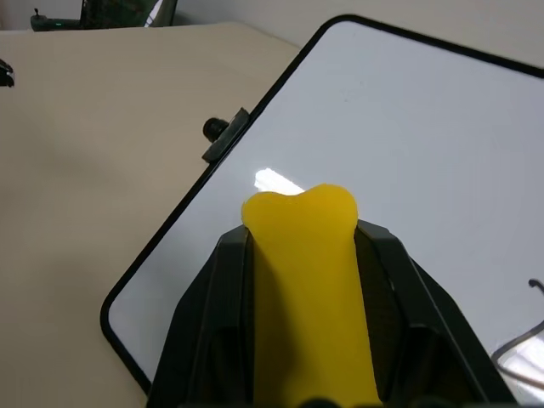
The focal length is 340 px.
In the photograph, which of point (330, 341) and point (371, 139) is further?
point (371, 139)

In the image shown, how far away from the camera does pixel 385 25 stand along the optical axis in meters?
0.165

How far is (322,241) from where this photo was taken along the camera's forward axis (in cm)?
9.1

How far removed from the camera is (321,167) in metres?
0.150

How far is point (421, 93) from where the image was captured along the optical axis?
0.477ft

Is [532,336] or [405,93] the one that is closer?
[532,336]

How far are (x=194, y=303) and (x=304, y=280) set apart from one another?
0.032m

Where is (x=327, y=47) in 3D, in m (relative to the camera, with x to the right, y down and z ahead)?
(0.031, -0.080, 0.171)

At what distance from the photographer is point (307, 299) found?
0.286 feet

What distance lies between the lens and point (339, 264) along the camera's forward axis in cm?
8.8

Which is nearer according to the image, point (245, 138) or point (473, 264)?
point (473, 264)

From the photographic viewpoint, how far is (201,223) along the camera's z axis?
0.160m

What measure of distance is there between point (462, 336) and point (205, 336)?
4.7 cm

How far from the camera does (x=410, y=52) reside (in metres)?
0.154

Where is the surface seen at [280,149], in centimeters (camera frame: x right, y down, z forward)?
(0.6, -2.6, 16.0)

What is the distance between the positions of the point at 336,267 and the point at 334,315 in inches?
0.48

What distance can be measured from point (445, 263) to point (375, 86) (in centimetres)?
8.5

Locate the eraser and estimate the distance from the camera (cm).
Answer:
[306, 280], 8.8 cm
